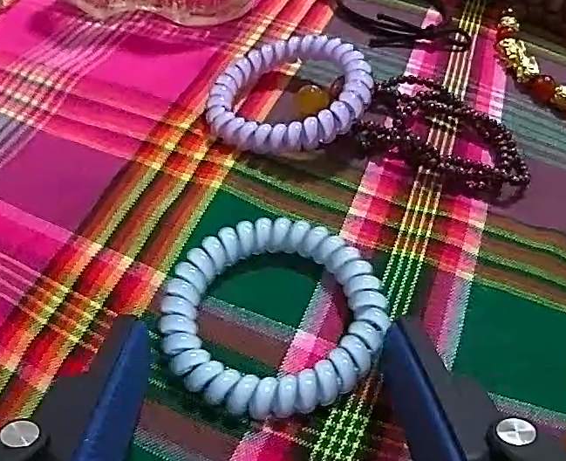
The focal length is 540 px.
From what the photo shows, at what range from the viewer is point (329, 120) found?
0.153 m

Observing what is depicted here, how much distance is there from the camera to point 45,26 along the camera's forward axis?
20.3 centimetres

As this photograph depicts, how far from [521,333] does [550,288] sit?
19mm

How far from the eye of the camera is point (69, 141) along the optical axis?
0.541 feet

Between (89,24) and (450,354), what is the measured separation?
0.187 metres

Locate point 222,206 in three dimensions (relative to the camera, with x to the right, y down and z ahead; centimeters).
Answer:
(-1.7, -0.7, 15.2)

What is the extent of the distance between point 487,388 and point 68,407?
97mm

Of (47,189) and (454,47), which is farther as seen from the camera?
(454,47)

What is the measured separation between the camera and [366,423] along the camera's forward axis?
11.9cm

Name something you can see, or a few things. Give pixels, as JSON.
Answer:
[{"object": "dark beaded bracelet", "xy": [439, 133]}, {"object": "lilac coil band", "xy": [290, 107]}, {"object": "pale blue coil band", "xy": [276, 317]}]

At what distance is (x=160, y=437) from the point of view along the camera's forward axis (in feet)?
0.374

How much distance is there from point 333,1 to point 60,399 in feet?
0.642

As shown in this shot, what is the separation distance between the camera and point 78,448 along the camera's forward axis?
0.076 metres

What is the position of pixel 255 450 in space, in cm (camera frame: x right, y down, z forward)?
(-0.6, 5.0, 11.4)

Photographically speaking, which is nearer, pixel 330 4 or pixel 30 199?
pixel 30 199

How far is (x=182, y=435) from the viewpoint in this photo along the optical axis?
11.5 cm

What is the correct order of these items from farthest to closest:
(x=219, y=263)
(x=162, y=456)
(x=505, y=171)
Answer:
(x=505, y=171) > (x=219, y=263) > (x=162, y=456)

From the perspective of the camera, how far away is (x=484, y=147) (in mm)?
172
